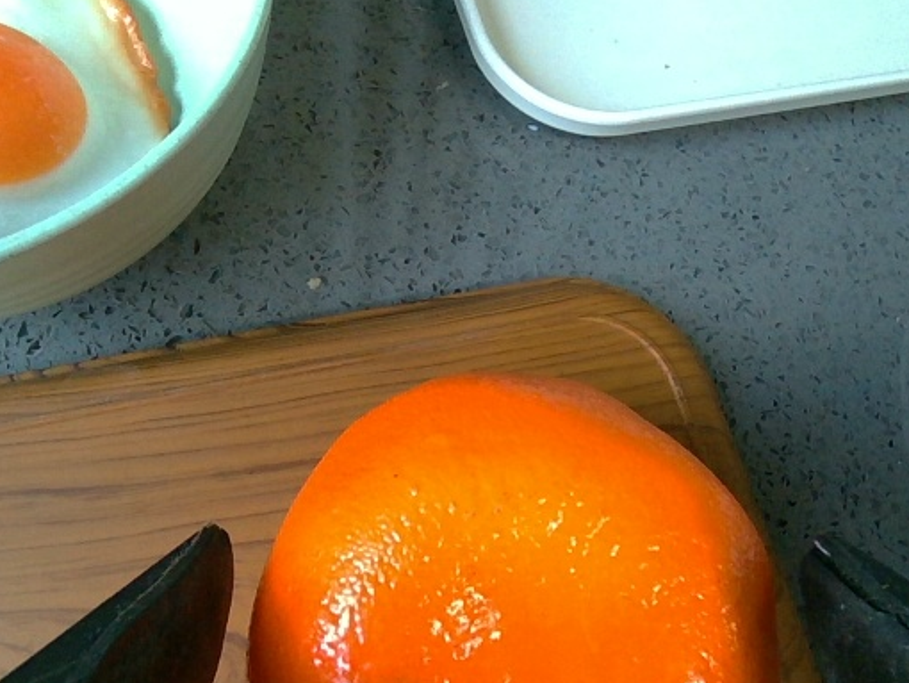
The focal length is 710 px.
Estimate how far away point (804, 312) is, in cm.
18.3
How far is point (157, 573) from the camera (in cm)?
8.8
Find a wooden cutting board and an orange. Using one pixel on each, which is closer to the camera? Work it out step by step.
Wooden cutting board: pixel (34, 489), depth: about 13.2 cm
Orange: pixel (514, 614), depth: about 7.7 cm
Compare the depths: 7.7 < 13.2
Answer: orange
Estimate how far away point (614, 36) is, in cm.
20.3
